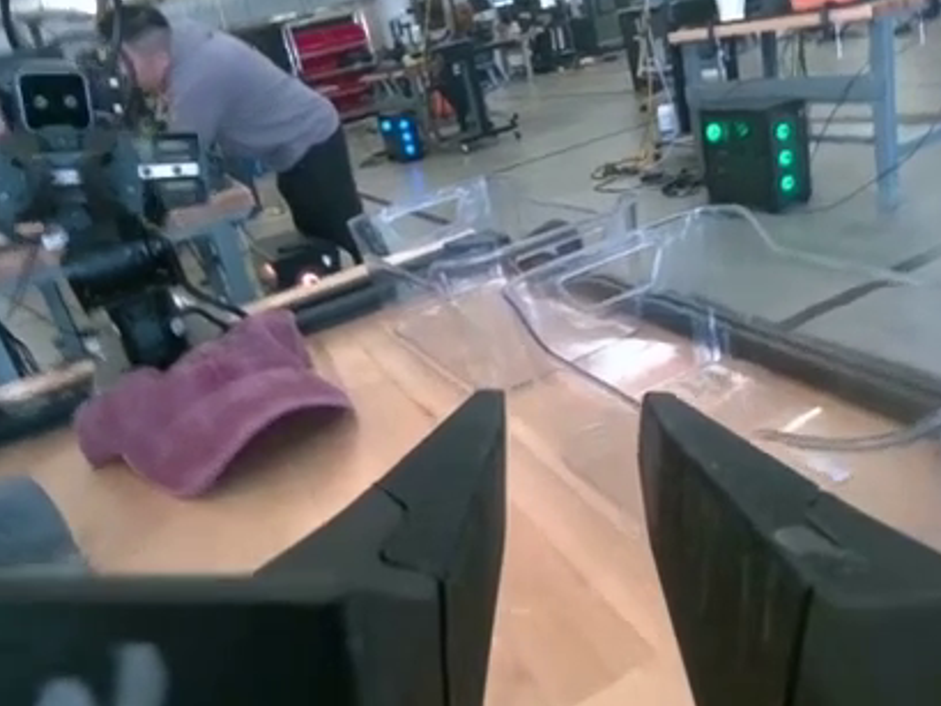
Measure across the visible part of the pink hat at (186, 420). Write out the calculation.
Physical span ≈ 15.1 cm
Edge pixels: (121, 458), (304, 352)
Apparent span = √((304 - 121)² + (458 - 352)²) = 211 px
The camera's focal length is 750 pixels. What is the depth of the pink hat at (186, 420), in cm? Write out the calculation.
Distance from the camera = focal length × physical span / apparent span = 750 × 15.1 / 211 = 53.7 cm
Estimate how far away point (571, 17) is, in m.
4.92
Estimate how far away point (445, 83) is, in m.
5.02
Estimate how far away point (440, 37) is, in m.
4.91
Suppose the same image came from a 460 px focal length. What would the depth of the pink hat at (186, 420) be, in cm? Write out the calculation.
Distance from the camera = focal length × physical span / apparent span = 460 × 15.1 / 211 = 32.9 cm
